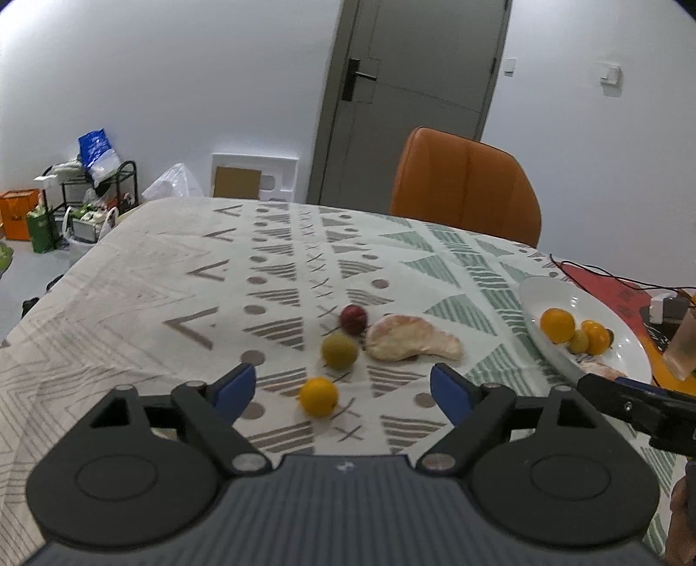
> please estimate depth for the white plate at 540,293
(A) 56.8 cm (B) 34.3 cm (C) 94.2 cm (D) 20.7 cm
(B) 34.3 cm
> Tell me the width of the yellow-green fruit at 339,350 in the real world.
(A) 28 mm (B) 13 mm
(A) 28 mm
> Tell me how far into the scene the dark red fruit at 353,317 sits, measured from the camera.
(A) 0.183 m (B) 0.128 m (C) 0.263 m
(C) 0.263 m
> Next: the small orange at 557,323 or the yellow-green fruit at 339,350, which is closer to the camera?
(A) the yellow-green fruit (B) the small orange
(A) the yellow-green fruit
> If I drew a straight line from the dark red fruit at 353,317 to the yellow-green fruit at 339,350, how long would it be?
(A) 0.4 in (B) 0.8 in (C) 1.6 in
(C) 1.6 in
